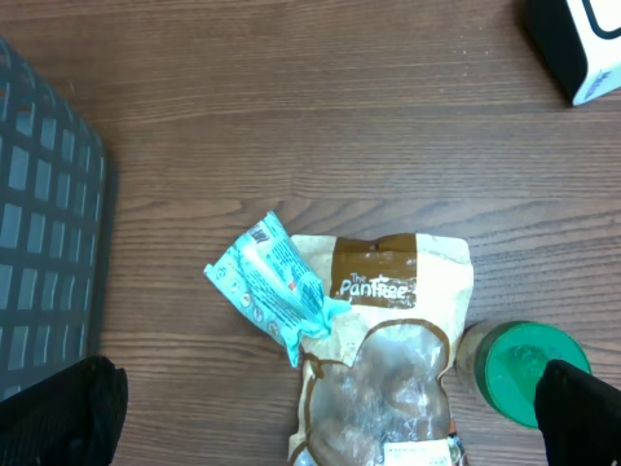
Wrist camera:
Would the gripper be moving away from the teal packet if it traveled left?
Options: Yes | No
No
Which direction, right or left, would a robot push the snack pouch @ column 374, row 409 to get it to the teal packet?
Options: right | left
left
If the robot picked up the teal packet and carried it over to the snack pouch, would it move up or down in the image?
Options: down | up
down
